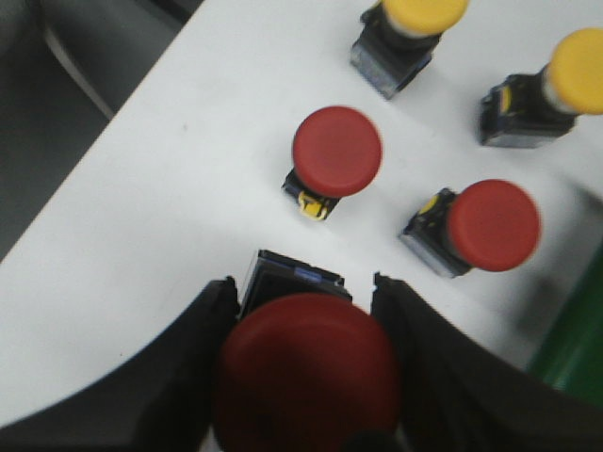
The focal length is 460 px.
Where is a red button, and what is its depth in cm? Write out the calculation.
Pixel: (335, 141)
Edge pixels: (337, 106), (337, 197)
Span in pixels = 197 - 106 = 91 px
Actual span ≈ 3.8 cm
Distance = focal length * actual span / span in pixels = 460 * 3.8 / 91 = 19.2 cm
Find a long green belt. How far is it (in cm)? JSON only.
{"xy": [568, 362], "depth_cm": 19.3}
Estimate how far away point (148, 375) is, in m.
0.08
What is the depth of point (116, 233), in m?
0.25
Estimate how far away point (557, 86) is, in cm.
20.1
